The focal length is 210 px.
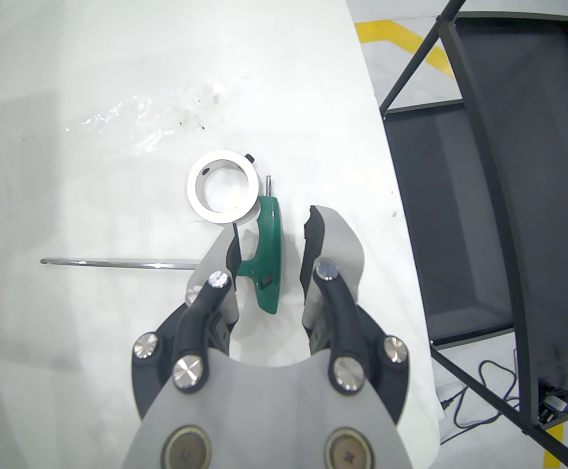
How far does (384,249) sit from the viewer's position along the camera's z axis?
0.145 m

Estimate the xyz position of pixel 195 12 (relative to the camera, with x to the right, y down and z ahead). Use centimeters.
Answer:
(-6.4, -17.1, 15.5)

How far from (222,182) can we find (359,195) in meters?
0.096

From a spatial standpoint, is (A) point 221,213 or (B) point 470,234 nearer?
(A) point 221,213

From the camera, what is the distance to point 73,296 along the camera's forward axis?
15.4 cm

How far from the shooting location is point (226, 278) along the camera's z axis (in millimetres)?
86

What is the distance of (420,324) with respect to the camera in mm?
142

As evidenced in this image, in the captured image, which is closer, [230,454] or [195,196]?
[230,454]

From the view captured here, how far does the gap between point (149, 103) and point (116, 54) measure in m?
0.056

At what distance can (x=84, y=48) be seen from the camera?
15.9 centimetres

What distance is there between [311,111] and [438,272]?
77.1 cm

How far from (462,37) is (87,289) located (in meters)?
0.670

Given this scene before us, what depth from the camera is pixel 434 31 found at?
0.381m

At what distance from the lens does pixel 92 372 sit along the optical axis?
0.151 metres

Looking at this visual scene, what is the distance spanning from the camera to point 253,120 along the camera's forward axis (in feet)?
0.495

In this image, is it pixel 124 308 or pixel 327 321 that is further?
pixel 124 308

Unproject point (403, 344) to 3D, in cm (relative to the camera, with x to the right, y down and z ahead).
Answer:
(4.2, 3.8, 6.7)
